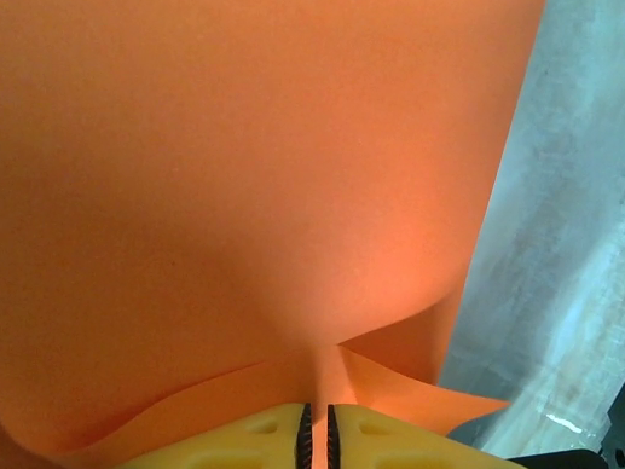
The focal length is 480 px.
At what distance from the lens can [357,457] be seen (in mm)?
67

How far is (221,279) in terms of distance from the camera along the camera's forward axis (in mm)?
70

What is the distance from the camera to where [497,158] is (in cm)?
11.9

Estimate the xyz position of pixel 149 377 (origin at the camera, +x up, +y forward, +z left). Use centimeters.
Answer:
(-2.0, 6.5, 2.3)

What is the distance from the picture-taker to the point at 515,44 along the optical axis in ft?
0.357

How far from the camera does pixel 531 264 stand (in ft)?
0.511

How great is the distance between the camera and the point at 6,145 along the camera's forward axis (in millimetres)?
47

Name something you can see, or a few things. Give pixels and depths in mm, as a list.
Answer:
- paper (226, 174): 65 mm

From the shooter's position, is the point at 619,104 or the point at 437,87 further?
the point at 619,104

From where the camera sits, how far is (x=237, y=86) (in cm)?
6.2

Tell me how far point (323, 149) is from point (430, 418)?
86 millimetres

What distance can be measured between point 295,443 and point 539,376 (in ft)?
0.539

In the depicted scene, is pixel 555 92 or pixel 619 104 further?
pixel 619 104

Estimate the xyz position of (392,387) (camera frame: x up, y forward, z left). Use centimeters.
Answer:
(-3.6, 10.9, -1.9)

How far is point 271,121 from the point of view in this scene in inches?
2.68

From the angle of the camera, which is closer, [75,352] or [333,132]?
[75,352]

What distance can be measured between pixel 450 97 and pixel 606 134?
0.107 m
